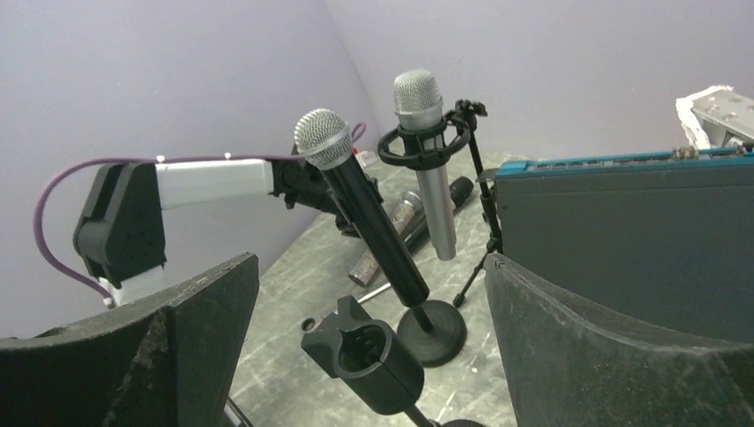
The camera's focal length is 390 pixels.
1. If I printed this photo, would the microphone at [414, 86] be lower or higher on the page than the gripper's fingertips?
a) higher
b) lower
a
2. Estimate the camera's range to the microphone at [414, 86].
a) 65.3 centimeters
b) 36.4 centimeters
b
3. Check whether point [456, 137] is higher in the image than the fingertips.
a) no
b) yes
b
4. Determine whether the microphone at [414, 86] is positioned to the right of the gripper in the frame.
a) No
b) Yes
b
